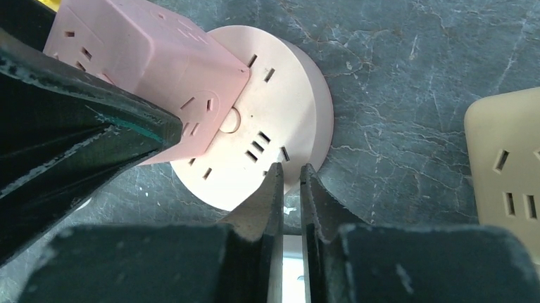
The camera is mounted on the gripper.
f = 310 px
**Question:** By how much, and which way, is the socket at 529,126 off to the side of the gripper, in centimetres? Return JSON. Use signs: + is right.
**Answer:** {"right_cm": 7.1}

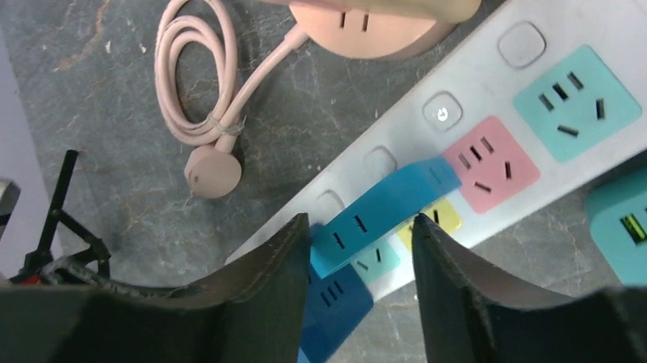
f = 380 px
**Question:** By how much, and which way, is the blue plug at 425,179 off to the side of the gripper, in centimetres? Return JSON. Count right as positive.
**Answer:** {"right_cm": 2.4}

